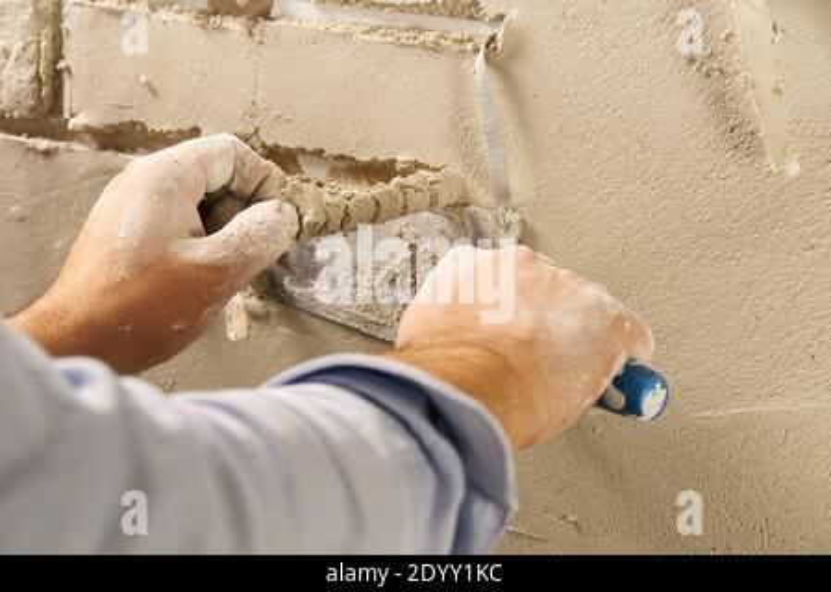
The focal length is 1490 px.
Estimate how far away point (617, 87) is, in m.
0.847
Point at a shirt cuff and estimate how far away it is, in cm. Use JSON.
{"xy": [432, 406], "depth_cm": 64.2}
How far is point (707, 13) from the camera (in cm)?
81.3
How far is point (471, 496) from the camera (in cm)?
64.4
